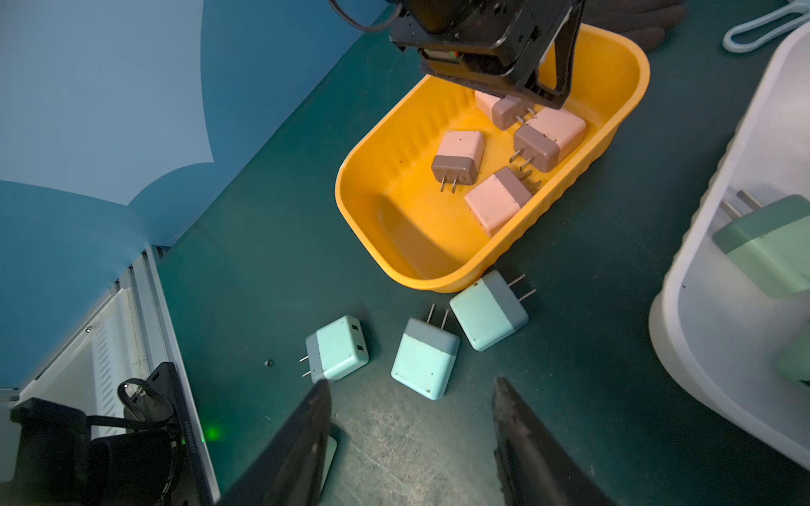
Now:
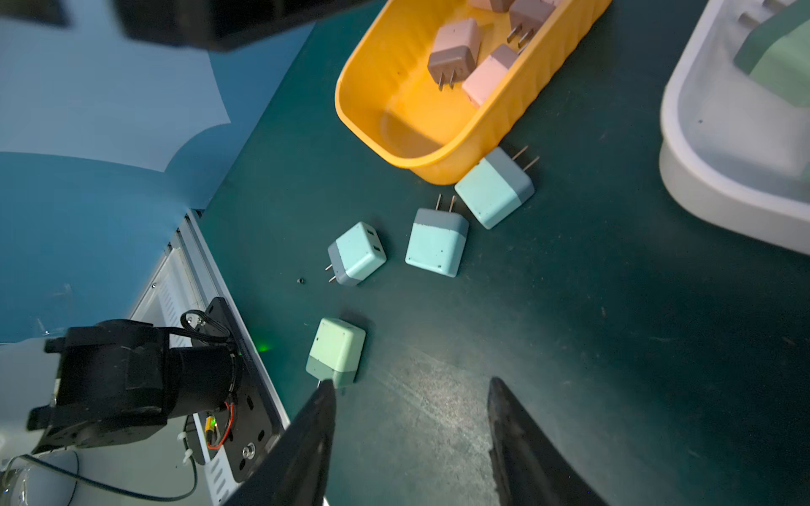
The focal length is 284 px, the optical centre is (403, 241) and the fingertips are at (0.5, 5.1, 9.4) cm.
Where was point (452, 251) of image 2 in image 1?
[442, 375]
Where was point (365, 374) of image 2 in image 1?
[331, 495]
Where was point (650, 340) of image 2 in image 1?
out of view
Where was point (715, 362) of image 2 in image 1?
out of view
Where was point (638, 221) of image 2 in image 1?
[626, 375]
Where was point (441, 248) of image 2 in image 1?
[431, 370]
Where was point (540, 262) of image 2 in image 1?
[530, 398]
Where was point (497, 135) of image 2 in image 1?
[495, 258]
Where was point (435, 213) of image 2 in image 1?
[428, 327]
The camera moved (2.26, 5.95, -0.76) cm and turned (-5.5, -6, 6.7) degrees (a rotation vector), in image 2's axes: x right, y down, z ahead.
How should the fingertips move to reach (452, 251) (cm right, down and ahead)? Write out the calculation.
Match in image 1: (442, 375)
Lens distortion: small, but non-square pixels can throw off triangulation
Depth by eye ≈ 21.9 cm
Right of the camera = (x − centre x) × depth ÷ focal length = (452 − 403) × 21.9 ÷ 284 = 3.8 cm
Down from the camera = (y − centre y) × depth ÷ focal length = (251 − 241) × 21.9 ÷ 284 = 0.8 cm
From the fingertips = (right, down, depth) − fingertips = (3.8, 0.8, 21.9) − (0.5, 5.1, 9.4) = (3.3, -4.3, 12.5) cm
Between the fingers? no
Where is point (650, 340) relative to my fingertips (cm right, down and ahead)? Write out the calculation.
Match in image 1: out of view, so can't triangulate
Depth by eye ≈ 16.8 cm
Right of the camera ≈ 14.6 cm
Down from the camera ≈ 5.5 cm
From the fingertips = (right, down, depth) − fingertips = (14.6, 5.5, 16.8) − (0.5, 5.1, 9.4) = (14.1, 0.4, 7.4) cm
Between the fingers? no
